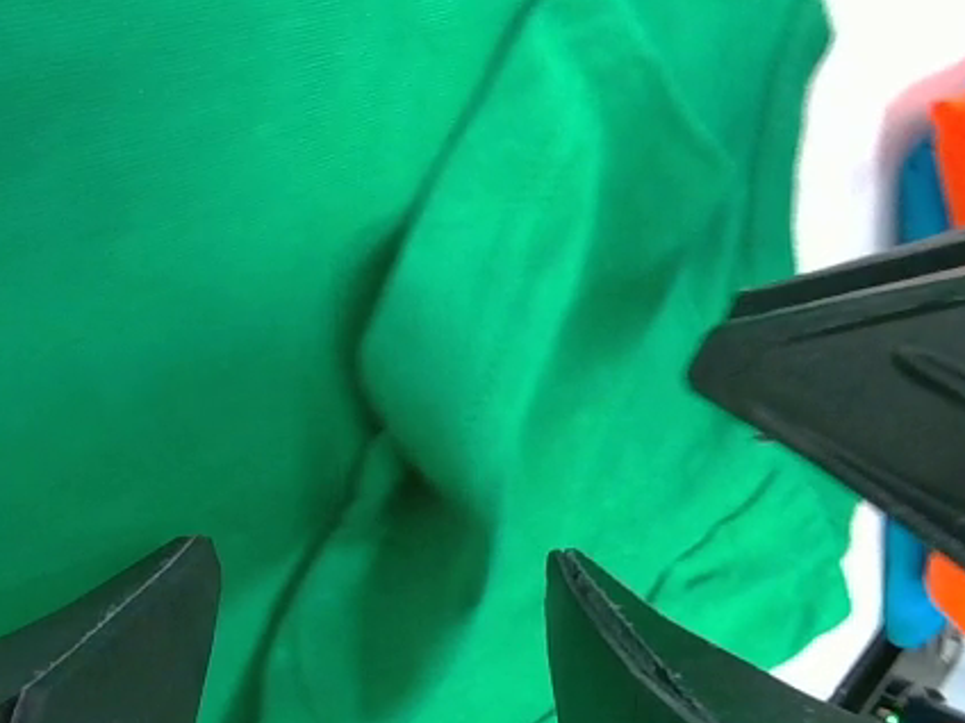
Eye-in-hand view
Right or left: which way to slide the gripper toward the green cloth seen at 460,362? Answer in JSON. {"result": "right"}
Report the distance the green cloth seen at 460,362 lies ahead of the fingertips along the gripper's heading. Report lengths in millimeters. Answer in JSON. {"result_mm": 45}
